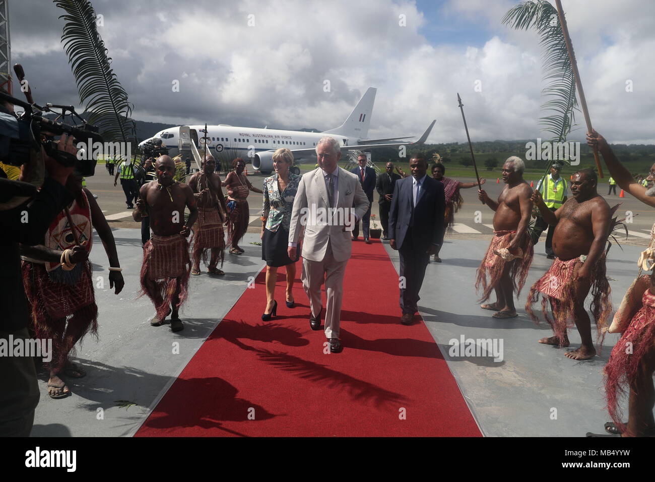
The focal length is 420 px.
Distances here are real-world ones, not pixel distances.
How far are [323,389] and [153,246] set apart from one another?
7.36 ft

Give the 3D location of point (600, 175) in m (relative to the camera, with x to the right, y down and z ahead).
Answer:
(1.82, -0.44, 2.80)

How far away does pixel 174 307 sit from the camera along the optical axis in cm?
421

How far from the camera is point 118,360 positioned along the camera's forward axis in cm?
357

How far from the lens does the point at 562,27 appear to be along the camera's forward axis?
2637 mm

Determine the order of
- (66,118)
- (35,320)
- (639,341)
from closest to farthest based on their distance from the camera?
(66,118)
(639,341)
(35,320)

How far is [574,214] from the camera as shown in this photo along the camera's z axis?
3.67 metres

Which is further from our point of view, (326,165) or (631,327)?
(326,165)

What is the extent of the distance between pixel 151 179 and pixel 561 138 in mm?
4930

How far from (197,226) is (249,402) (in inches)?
147

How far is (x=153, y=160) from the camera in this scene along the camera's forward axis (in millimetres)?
4891

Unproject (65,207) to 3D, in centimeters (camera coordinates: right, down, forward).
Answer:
(-129, -16, 206)

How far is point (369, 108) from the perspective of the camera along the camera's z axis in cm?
4353

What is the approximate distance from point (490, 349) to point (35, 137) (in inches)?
151

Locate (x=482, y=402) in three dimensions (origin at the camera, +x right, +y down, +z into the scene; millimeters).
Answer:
(1120, 1167, 3035)

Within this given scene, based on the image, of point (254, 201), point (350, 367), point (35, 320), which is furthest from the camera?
point (254, 201)

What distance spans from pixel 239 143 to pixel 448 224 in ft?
74.6

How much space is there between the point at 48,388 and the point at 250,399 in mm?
1473

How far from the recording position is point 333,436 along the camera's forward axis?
262 centimetres

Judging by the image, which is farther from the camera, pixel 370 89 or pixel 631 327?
pixel 370 89

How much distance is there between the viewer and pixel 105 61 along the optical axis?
4086mm

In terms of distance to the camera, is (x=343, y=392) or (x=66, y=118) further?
(x=343, y=392)

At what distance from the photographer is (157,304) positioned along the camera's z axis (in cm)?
430
